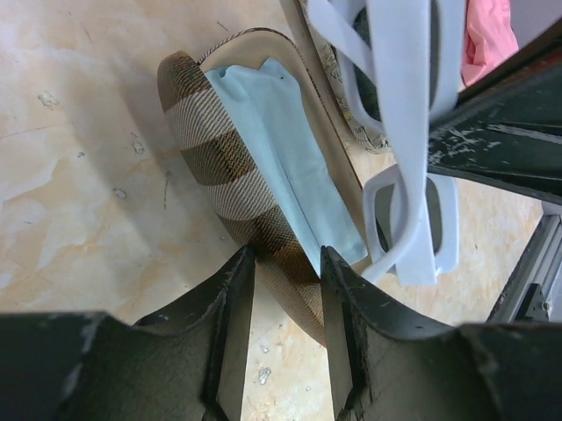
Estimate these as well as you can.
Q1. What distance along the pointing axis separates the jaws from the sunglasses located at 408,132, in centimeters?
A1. 2.1cm

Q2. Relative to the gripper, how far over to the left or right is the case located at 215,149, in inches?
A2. 1.0in left

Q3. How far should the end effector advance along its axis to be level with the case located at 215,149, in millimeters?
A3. 12mm

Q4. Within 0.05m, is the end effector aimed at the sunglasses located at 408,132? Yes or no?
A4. No

